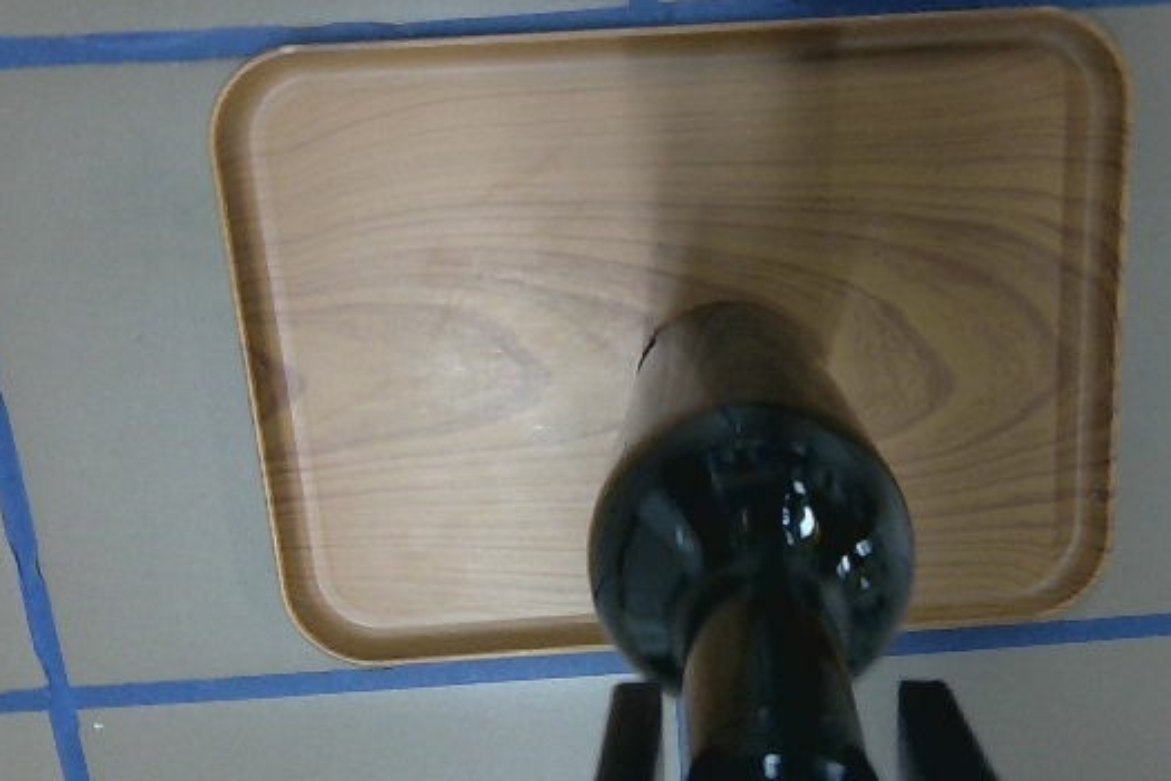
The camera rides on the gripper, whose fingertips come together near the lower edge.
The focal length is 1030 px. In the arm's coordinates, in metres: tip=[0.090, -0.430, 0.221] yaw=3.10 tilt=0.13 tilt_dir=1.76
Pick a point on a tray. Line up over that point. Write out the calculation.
Tray: pixel (467, 219)
Going straight down, the gripper lands at: (779, 744)
Gap right in the picture ~ -0.086 m
Gap up in the picture ~ 0.062 m
Picture right, in the arm's axes = (cos(yaw), sin(yaw)) = (cos(3.10), sin(3.10)) = (-0.999, 0.042)
Picture up, in the arm's axes = (-sin(yaw), cos(yaw)) = (-0.042, -0.999)
Move = gap right * picture right + gap up * picture up = -0.086 * (-0.999, 0.042) + 0.062 * (-0.042, -0.999) = (0.083, -0.066) m
New position = tip + move = (0.090, -0.430) + (0.083, -0.066) = (0.173, -0.496) m
Length of the move = sqrt(0.083**2 + (-0.066)**2) = 0.106 m
Lined up already (within 0.02 m)? 0.106 >= 0.02, so no
